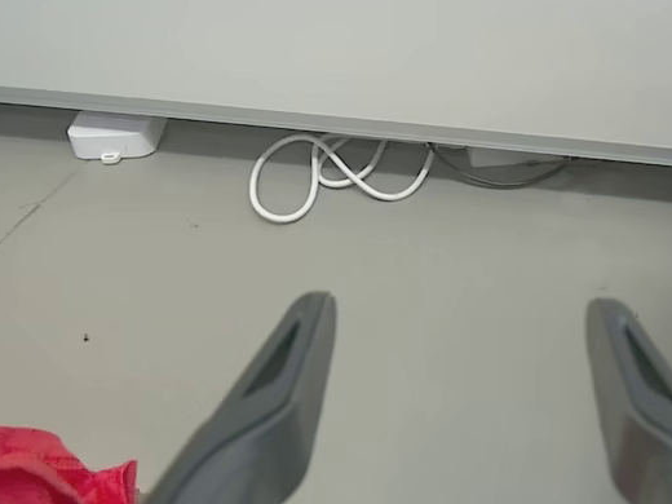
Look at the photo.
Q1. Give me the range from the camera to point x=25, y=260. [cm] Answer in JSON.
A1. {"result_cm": 69.0}

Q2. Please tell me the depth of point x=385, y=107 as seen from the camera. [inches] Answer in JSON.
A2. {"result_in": 26.0}

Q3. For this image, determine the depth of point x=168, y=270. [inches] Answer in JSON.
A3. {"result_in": 25.7}

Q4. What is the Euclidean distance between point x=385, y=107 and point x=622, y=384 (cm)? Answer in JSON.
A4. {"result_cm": 60.6}

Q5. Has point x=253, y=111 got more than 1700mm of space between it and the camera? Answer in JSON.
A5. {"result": false}

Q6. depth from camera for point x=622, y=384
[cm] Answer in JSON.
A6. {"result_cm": 7.8}

